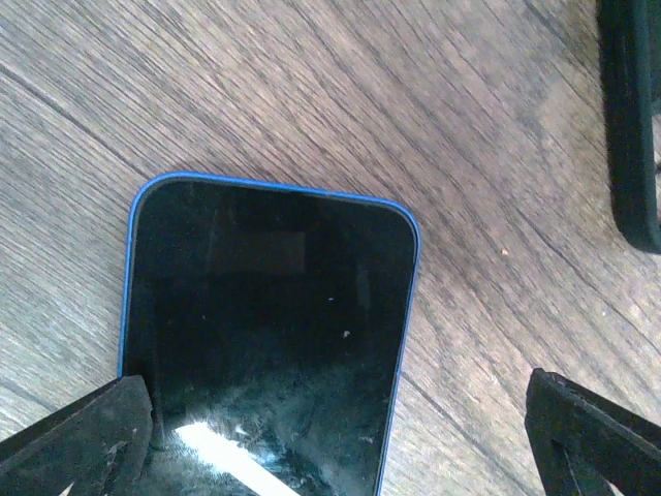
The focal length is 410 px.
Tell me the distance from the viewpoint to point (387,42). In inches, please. around 4.0 inches
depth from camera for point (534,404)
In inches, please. around 3.6 inches
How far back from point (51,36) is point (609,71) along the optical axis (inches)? around 1.0 inches
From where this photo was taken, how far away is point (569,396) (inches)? around 3.0 inches
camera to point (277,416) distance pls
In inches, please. around 4.2 inches
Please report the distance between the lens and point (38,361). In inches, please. around 3.9 inches
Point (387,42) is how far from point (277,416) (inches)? around 4.0 inches
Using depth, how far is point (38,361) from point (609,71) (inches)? around 6.8 inches
